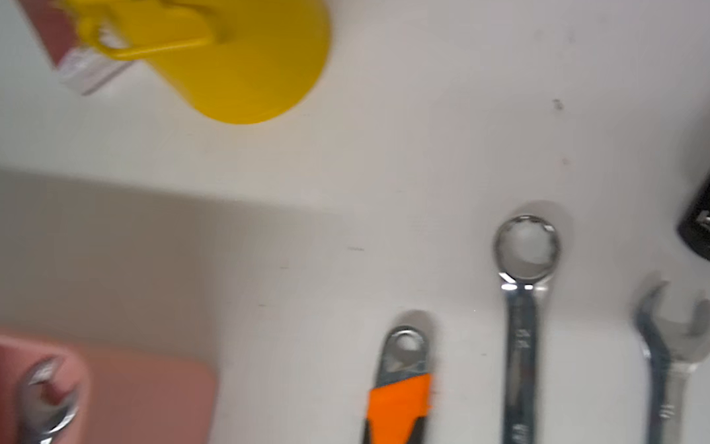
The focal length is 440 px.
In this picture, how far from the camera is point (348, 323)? 8.9 inches
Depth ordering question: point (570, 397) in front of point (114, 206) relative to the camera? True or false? true
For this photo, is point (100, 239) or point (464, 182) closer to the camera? point (464, 182)
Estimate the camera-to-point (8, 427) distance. 9.9 inches
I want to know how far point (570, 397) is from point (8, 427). 10.9 inches
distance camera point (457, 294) 8.6 inches
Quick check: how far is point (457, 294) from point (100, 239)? 7.6 inches
